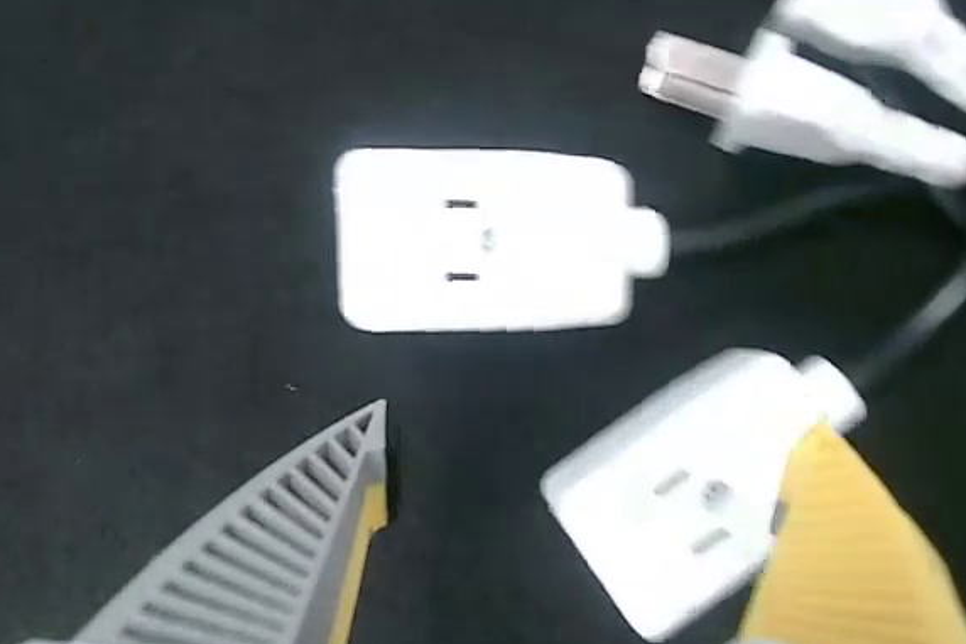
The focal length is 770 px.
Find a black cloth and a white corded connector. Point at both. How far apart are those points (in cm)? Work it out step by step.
Black cloth: at (146, 87), depth ~ 14.3 cm
White corded connector: at (455, 239), depth ~ 12.5 cm
Offset across the image ~ 6.4 cm
Depth offset = 14.3 - 12.5 = 1.8 cm
Straight-line distance = sqrt(offset across the image**2 + depth offset**2) = sqrt(6.4**2 + 1.8**2) = 6.6 cm
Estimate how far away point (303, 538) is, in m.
0.095
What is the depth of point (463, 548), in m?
0.151
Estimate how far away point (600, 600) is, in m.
0.152
